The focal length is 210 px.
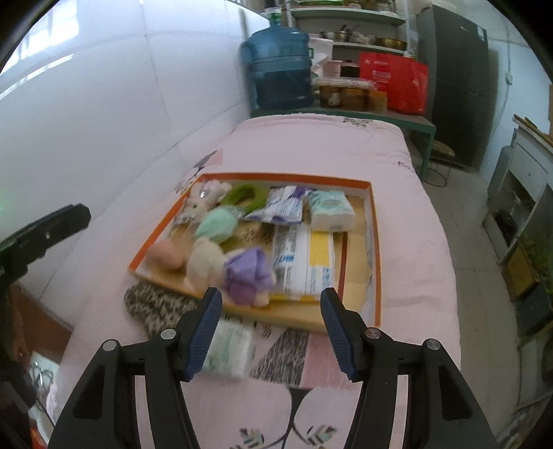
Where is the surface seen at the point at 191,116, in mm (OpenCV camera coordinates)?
(-216, -319, 475)

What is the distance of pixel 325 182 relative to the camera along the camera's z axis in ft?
1.05

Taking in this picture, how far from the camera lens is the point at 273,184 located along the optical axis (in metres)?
0.35

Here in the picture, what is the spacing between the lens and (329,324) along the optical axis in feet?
0.31

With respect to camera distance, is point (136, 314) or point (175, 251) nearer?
point (136, 314)

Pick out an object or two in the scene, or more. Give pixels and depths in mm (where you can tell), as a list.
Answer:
- purple toy (247, 276): 194 mm
- pale green tissue pack (226, 349): 167 mm
- orange-rimmed box (375, 249): 225 mm
- green ring (247, 195)
- mint ball (217, 225): 253 mm

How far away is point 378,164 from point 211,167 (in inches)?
14.77

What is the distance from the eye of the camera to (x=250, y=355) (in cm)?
17.5

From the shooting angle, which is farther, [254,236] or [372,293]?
[254,236]

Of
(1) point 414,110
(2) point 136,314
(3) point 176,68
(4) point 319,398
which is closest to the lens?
(4) point 319,398

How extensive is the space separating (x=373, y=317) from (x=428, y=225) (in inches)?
7.81

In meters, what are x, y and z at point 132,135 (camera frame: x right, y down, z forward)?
(-0.274, -0.197, 0.314)

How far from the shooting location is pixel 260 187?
0.35 metres

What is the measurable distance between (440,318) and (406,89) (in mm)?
958

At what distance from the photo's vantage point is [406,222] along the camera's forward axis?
0.28 metres

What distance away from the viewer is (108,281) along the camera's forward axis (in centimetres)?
26.4

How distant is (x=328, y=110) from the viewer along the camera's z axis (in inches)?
28.69

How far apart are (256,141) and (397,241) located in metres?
0.44
